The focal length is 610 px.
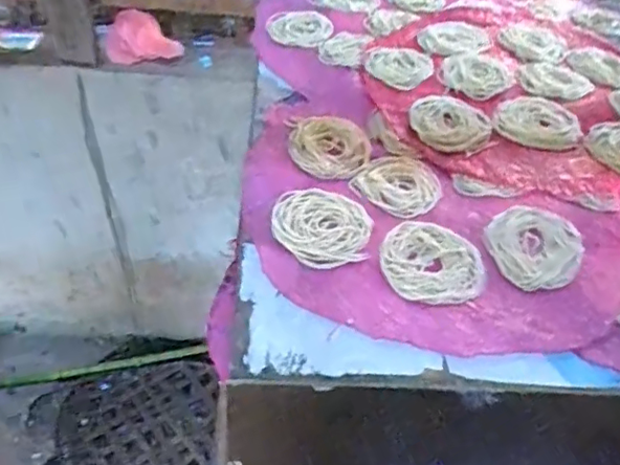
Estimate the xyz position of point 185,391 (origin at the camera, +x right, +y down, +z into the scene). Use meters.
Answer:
(-0.294, 0.375, 1.455)

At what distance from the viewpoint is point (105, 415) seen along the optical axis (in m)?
1.44

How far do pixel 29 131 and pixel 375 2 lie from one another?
70.5 cm

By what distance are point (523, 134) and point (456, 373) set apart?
0.25 metres

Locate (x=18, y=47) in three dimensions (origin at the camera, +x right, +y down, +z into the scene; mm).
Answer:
(-501, -317, 1055)

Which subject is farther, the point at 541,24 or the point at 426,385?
the point at 541,24

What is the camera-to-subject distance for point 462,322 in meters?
0.43

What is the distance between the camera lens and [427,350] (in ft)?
1.36

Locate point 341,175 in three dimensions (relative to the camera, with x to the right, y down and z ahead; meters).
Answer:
(0.028, -0.049, 0.529)

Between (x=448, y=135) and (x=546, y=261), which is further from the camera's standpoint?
(x=448, y=135)

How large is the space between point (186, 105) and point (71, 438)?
2.783ft

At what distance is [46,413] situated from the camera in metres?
1.45

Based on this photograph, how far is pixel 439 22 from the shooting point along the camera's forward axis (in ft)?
2.30

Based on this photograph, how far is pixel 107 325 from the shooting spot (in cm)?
158.3

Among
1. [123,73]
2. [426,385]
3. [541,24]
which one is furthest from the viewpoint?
[123,73]

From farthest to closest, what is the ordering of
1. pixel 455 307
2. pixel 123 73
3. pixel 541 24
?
pixel 123 73, pixel 541 24, pixel 455 307

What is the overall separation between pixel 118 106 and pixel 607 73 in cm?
73.9

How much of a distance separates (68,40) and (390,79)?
71.2 centimetres

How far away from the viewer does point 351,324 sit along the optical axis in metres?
0.42

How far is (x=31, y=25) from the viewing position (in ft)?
3.48

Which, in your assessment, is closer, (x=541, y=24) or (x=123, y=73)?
(x=541, y=24)

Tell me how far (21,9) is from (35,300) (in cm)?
71.0

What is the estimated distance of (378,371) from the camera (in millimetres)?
400
